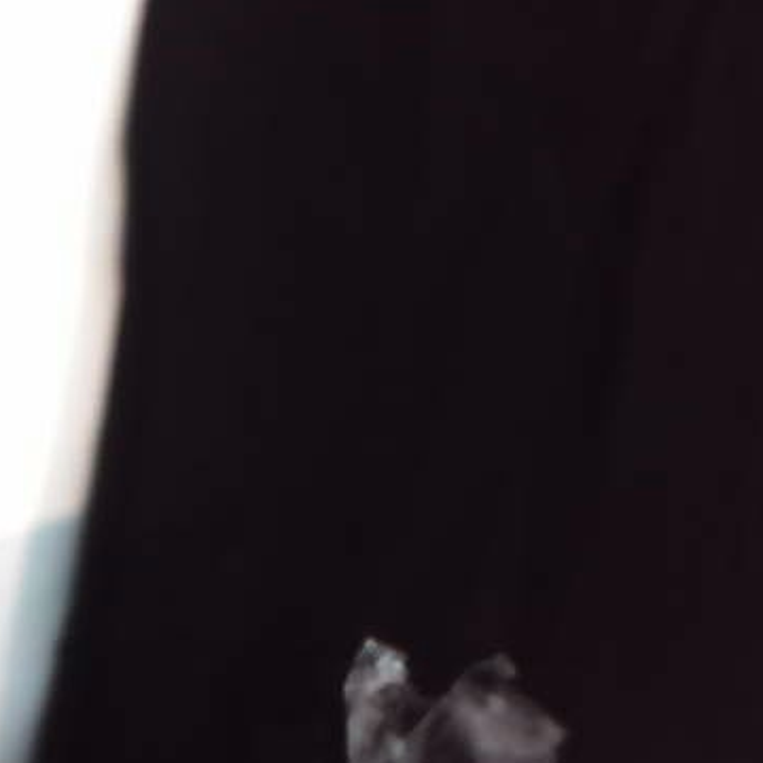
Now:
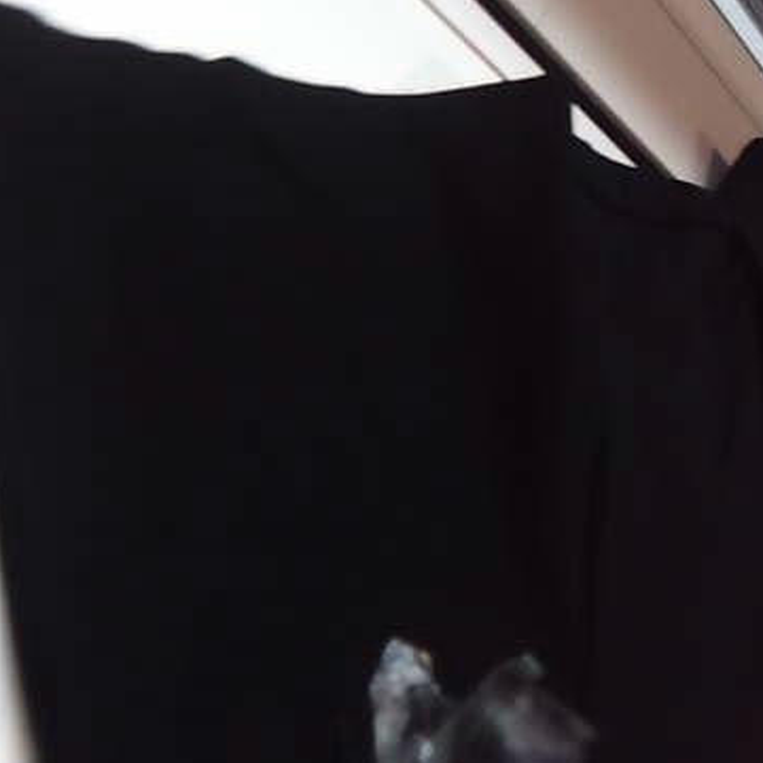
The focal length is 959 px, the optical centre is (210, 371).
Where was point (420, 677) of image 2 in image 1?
moved
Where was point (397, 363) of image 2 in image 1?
out of view
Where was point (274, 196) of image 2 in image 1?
out of view
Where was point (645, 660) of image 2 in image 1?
out of view
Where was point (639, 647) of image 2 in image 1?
out of view
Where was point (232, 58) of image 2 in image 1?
out of view
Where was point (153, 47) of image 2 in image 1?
out of view
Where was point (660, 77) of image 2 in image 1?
out of view
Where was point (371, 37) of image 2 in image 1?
out of view
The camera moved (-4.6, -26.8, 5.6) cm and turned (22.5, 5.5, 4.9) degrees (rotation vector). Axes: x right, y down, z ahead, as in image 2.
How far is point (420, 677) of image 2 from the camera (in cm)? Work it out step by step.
In image 1: it moved, so can't triangulate
Depth by eye ~ 16.2 cm
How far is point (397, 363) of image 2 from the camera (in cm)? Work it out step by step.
In image 1: out of view, so can't triangulate
Depth by eye ~ 17.8 cm
